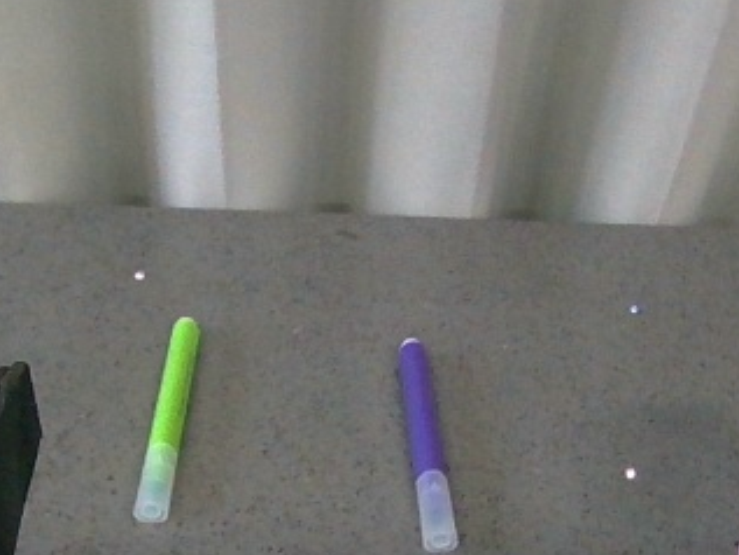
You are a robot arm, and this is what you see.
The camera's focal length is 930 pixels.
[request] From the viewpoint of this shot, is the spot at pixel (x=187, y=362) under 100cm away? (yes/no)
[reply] Yes.
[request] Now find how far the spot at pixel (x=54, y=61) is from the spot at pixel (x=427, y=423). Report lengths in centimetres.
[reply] 33.8cm.
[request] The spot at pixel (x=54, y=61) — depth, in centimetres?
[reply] 59.3cm.
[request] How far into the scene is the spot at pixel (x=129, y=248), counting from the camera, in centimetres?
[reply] 61.2cm.
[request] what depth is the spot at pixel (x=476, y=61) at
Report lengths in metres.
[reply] 0.587m.
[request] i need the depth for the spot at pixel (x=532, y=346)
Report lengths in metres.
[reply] 0.559m.
